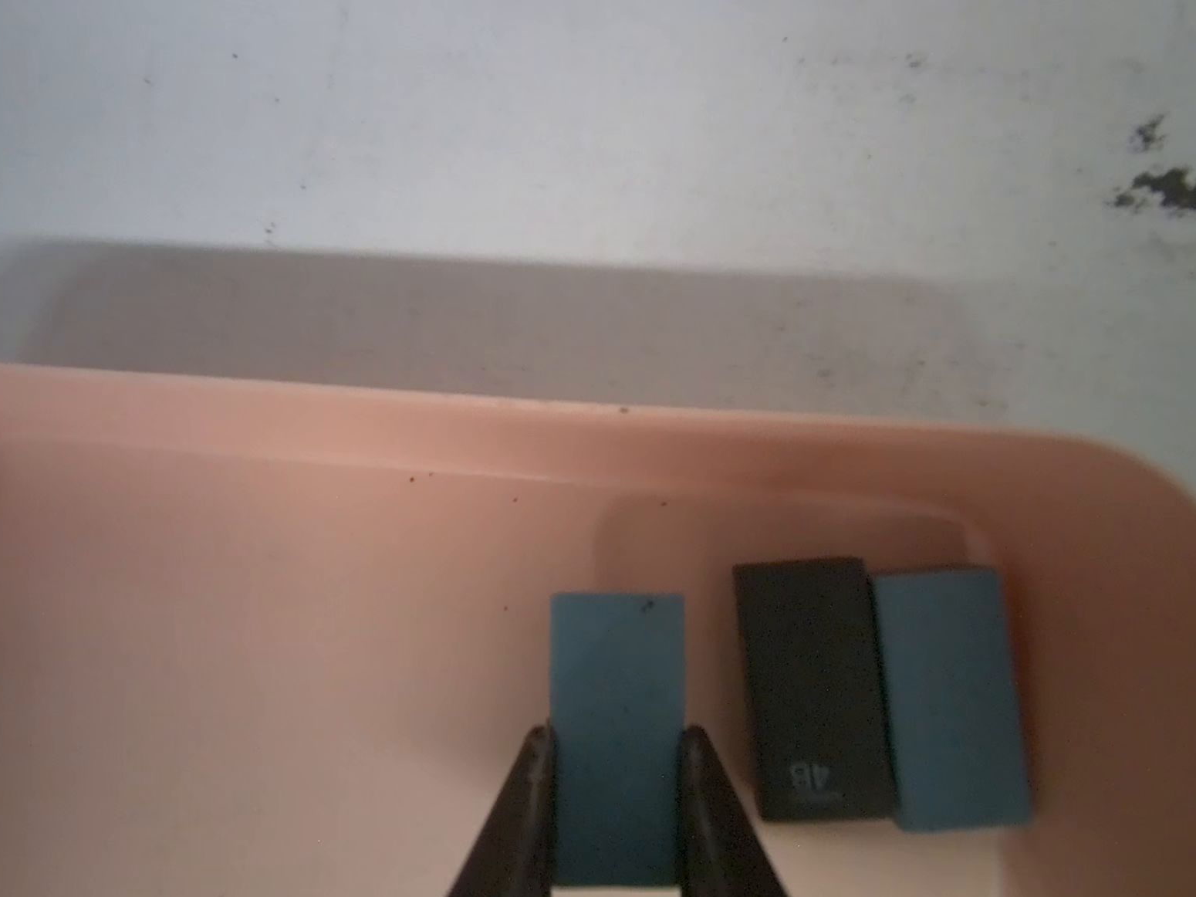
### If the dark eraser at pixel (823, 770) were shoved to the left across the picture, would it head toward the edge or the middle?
the middle

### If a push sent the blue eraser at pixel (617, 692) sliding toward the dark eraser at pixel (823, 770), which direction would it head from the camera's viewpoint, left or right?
right

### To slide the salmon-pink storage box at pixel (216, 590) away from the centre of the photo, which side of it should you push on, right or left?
right

